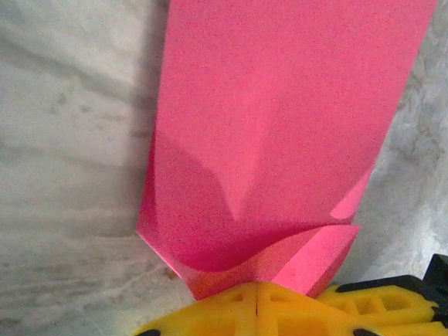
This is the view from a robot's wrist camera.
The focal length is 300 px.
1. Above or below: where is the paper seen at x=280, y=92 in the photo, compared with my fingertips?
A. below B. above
B. above
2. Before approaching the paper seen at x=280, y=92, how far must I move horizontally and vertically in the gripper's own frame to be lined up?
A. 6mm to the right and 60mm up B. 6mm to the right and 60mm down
A. 6mm to the right and 60mm up
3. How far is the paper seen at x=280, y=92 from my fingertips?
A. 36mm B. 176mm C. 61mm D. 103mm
C. 61mm
